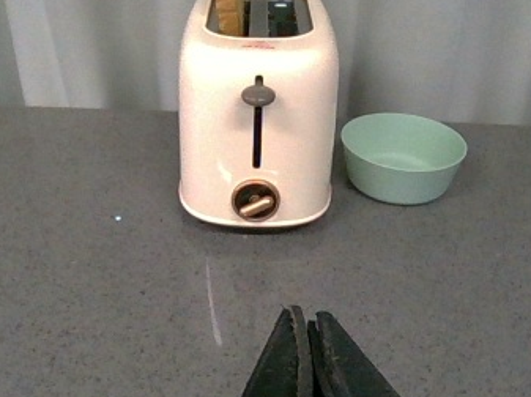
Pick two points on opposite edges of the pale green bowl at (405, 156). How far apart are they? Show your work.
Physical span ≈ 10.6 cm
Opposite edges: (343, 154), (461, 164)
Span in the image = sqrt((461 - 343)^2 + (164 - 154)^2) = 118 px
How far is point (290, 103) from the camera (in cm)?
47.0
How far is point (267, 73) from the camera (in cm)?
46.1
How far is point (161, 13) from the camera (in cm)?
70.4
